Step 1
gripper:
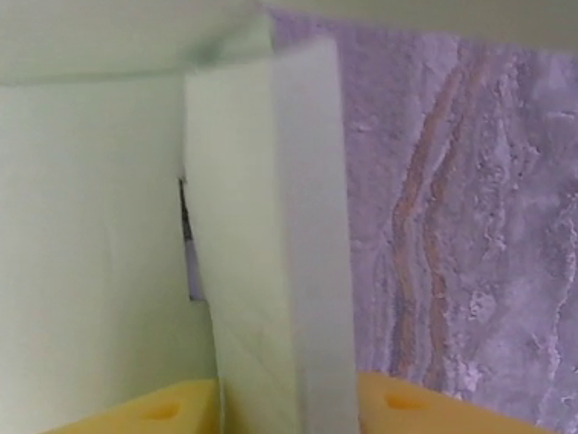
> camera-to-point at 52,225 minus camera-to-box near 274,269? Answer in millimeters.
29mm
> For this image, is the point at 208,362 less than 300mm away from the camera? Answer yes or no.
yes
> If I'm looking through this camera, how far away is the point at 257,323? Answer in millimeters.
81mm
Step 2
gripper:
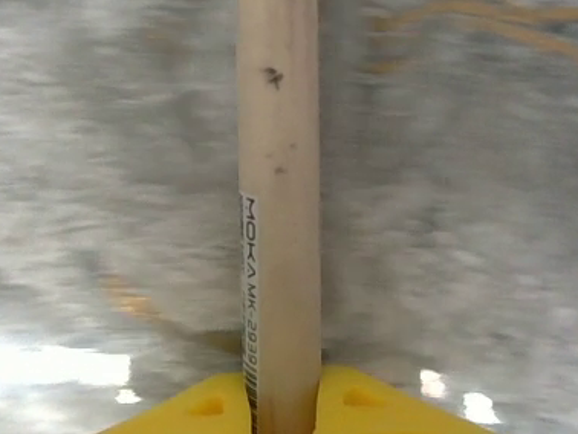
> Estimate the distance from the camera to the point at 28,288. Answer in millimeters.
92mm
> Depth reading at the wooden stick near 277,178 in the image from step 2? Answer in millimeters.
76mm
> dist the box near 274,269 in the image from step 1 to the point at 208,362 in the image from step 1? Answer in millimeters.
48mm
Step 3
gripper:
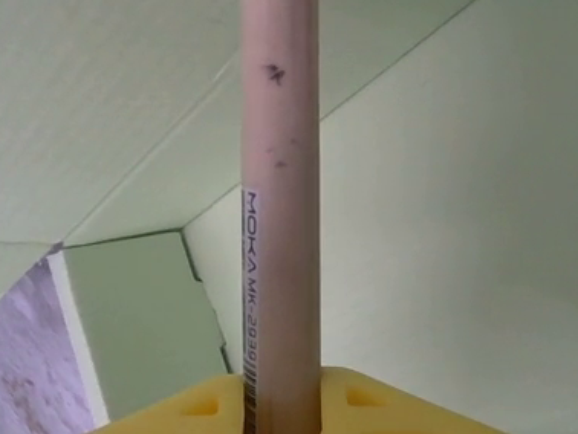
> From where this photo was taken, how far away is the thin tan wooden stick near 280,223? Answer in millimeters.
78mm
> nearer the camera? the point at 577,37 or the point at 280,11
the point at 280,11
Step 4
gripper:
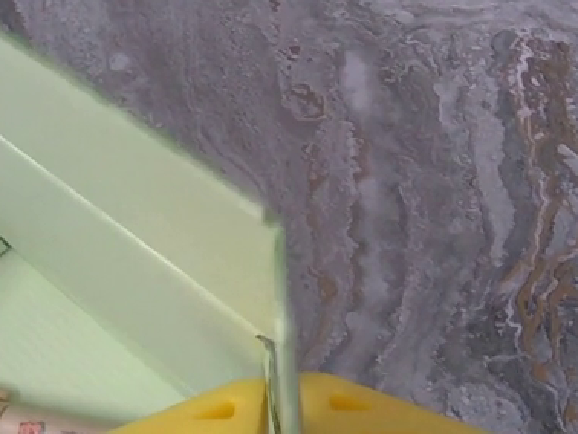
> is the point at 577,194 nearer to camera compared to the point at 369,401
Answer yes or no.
no
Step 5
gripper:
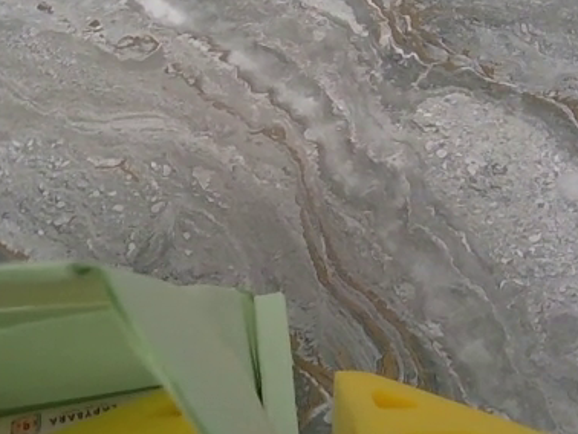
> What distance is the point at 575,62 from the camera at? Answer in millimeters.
241mm
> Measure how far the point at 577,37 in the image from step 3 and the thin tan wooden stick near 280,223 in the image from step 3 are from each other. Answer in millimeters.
72mm
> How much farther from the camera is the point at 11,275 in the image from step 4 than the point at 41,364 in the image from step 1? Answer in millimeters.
132mm
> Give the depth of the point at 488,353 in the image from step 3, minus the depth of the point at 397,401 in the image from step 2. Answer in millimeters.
43mm
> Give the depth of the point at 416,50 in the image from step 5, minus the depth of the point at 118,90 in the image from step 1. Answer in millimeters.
154mm
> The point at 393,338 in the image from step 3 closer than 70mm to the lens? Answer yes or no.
no
